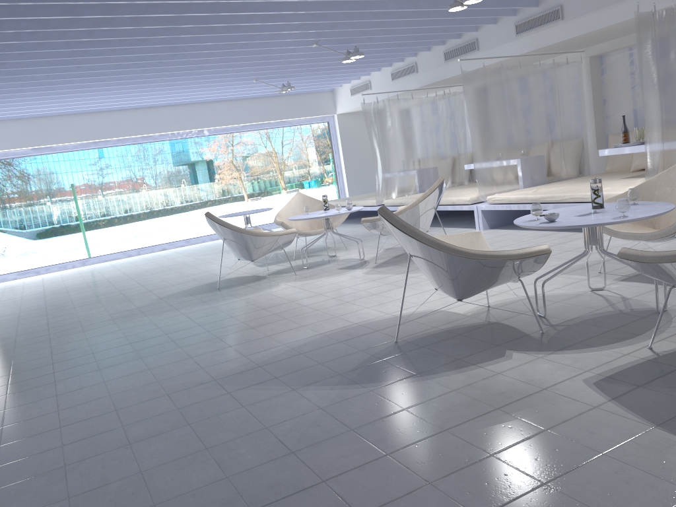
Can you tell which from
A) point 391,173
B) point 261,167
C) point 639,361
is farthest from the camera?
point 261,167

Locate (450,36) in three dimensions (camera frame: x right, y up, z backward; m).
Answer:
(1.53, 2.94, -7.94)

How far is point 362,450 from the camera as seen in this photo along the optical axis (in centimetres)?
208

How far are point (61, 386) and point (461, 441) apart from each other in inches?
95.2

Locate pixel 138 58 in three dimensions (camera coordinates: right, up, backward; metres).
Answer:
(-2.20, 2.15, -6.46)

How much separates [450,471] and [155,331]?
120 inches

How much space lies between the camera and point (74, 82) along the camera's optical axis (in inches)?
281

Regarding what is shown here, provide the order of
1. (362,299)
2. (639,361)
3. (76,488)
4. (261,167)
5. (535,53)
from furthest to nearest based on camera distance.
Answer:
(261,167), (535,53), (362,299), (639,361), (76,488)

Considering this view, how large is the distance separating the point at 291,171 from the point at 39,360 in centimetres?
947

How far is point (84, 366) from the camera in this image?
372cm

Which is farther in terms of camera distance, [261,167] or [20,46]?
[261,167]

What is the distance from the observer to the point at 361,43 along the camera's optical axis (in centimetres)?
733

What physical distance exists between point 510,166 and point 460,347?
4.62 meters

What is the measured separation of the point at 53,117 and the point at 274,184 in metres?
4.84

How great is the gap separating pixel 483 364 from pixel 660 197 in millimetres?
2239

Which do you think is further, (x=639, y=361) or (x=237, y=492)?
(x=639, y=361)

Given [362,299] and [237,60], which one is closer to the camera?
[362,299]

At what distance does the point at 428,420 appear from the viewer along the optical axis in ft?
7.35

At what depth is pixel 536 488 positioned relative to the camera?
170cm

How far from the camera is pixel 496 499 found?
1.68 meters

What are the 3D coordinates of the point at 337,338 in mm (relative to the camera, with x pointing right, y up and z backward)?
(-2, -504, -3482)

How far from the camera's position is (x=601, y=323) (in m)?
3.04

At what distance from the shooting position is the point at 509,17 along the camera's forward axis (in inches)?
284
